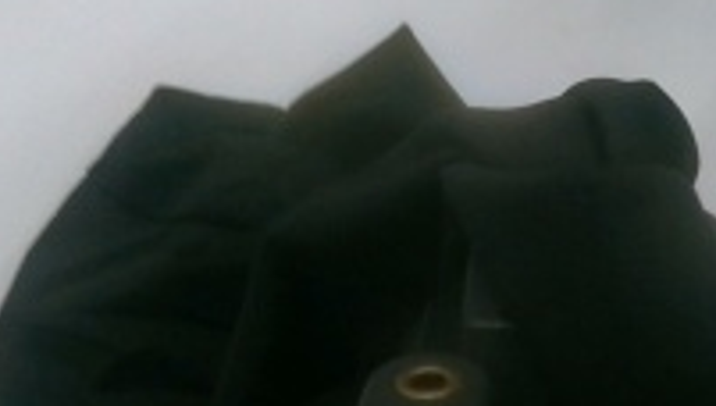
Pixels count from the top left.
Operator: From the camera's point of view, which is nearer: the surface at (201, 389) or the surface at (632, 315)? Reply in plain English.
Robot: Between the surface at (632, 315) and the surface at (201, 389), the nearer to the camera turns out to be the surface at (632, 315).
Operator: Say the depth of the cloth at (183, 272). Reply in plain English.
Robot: The cloth at (183, 272) is at a depth of 21 centimetres.
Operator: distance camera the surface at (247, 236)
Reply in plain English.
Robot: Looking through the camera, the surface at (247, 236) is about 21 centimetres away.
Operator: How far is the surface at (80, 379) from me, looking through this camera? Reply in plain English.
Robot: The camera sees the surface at (80, 379) at a depth of 20 centimetres.
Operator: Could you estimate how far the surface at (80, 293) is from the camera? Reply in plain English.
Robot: The camera's distance to the surface at (80, 293) comes out to 21 centimetres.
